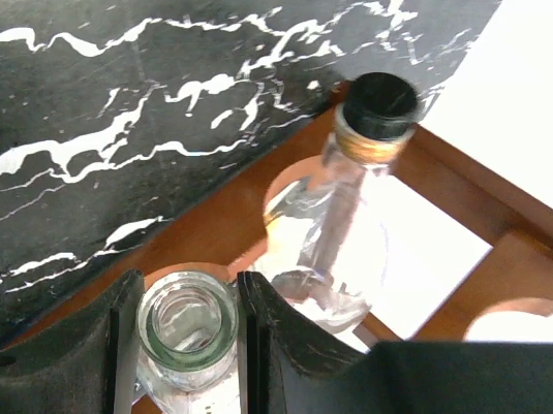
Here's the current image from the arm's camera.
### Is the black cap @ column 380, row 106's width under 4.3 cm? Reply YES or NO.
YES

